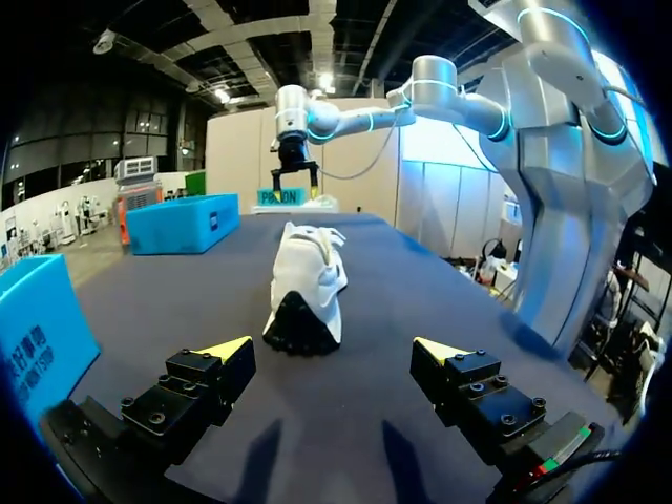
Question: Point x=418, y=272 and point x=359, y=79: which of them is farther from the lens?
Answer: point x=359, y=79

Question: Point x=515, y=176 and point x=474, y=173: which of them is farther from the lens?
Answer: point x=474, y=173

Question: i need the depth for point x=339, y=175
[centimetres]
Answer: 225

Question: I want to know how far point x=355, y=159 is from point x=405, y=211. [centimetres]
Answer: 79

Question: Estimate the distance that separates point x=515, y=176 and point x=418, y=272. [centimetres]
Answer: 44

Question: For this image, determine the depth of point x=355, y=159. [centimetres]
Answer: 218

